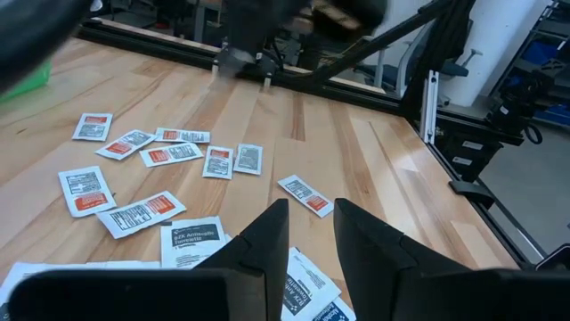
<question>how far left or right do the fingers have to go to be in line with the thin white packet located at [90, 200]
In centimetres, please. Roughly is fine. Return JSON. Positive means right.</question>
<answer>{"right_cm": -18}</answer>
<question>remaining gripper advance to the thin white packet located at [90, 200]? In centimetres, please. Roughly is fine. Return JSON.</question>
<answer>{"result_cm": 12}</answer>
